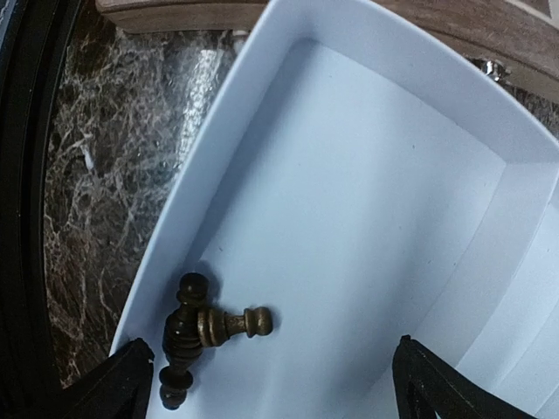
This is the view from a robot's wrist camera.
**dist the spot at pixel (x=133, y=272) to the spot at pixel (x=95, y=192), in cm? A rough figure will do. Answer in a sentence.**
The direct distance between the spot at pixel (x=133, y=272) and the spot at pixel (x=95, y=192) works out to 4 cm.

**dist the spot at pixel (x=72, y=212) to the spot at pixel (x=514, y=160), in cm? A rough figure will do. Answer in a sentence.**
The direct distance between the spot at pixel (x=72, y=212) and the spot at pixel (x=514, y=160) works out to 19 cm.

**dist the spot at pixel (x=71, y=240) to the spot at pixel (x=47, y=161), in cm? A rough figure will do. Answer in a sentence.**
The direct distance between the spot at pixel (x=71, y=240) and the spot at pixel (x=47, y=161) works out to 4 cm.

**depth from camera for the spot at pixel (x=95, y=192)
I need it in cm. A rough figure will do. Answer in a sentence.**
The camera sees the spot at pixel (x=95, y=192) at a depth of 11 cm.

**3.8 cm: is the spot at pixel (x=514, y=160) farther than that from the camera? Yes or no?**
Yes

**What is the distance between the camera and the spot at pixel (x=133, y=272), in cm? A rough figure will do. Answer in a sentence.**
The camera is separated from the spot at pixel (x=133, y=272) by 12 cm.

